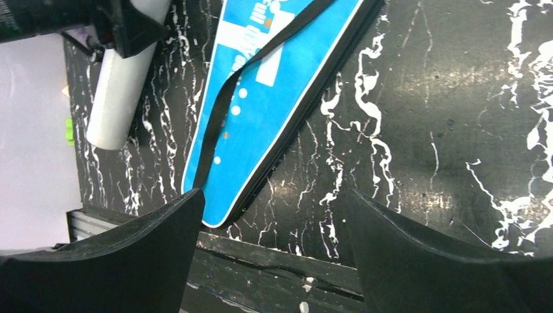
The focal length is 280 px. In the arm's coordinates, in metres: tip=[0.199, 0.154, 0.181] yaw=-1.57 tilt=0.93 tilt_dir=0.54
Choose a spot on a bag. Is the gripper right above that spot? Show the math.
Bag: at (265, 85)
Going straight down, the gripper lands at: (370, 164)
Gap right in the image ~ -0.123 m
Gap up in the image ~ 0.088 m
Image right, in the arm's axes = (cos(yaw), sin(yaw)) = (cos(-1.57), sin(-1.57)) = (0.001, -1.000)
Image up, in the arm's axes = (-sin(yaw), cos(yaw)) = (1.000, 0.001)
Move = gap right * image right + gap up * image up = -0.123 * (0.001, -1.000) + 0.088 * (1.000, 0.001) = (0.088, 0.123) m
Goal = tip + move = (0.199, 0.154) + (0.088, 0.123) = (0.287, 0.277) m
Length of the move = sqrt(0.088**2 + 0.123**2) = 0.151 m
Lined up (within 0.02 m)? 0.151 >= 0.02, so no
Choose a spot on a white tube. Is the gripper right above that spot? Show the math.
White tube: at (123, 72)
Going straight down, the gripper lands at: (370, 164)
Gap right in the image ~ -0.365 m
Gap up in the image ~ 0.124 m
Image right, in the arm's axes = (cos(yaw), sin(yaw)) = (cos(-1.57), sin(-1.57)) = (0.001, -1.000)
Image up, in the arm's axes = (-sin(yaw), cos(yaw)) = (1.000, 0.001)
Move = gap right * image right + gap up * image up = -0.365 * (0.001, -1.000) + 0.124 * (1.000, 0.001) = (0.124, 0.365) m
Goal = tip + move = (0.199, 0.154) + (0.124, 0.365) = (0.323, 0.519) m
Length of the move = sqrt(0.124**2 + 0.365**2) = 0.385 m
Lined up (within 0.02 m)? 0.385 >= 0.02, so no
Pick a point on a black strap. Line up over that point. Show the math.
Black strap: at (206, 162)
Going straight down, the gripper lands at: (370, 164)
Gap right in the image ~ -0.224 m
Gap up in the image ~ -0.012 m
Image right, in the arm's axes = (cos(yaw), sin(yaw)) = (cos(-1.57), sin(-1.57)) = (0.001, -1.000)
Image up, in the arm's axes = (-sin(yaw), cos(yaw)) = (1.000, 0.001)
Move = gap right * image right + gap up * image up = -0.224 * (0.001, -1.000) + (-0.012) * (1.000, 0.001) = (-0.012, 0.224) m
Goal = tip + move = (0.199, 0.154) + (-0.012, 0.224) = (0.187, 0.378) m
Length of the move = sqrt((-0.012)**2 + 0.224**2) = 0.224 m
Lined up before the move (within 0.02 m)? 0.224 >= 0.02, so no
